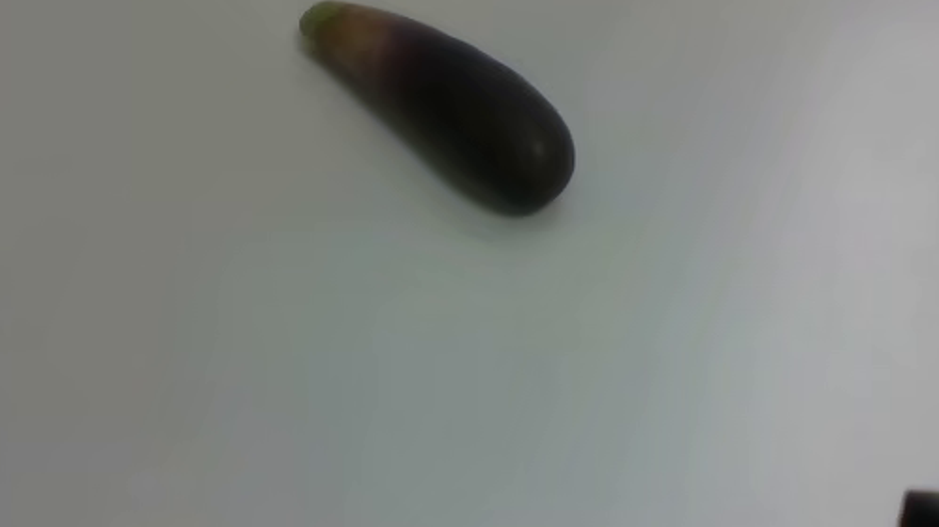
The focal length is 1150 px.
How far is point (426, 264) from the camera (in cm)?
44.7
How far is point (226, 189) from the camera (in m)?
0.47
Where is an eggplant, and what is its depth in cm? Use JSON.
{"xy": [441, 104], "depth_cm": 44.9}
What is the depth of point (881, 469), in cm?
39.8
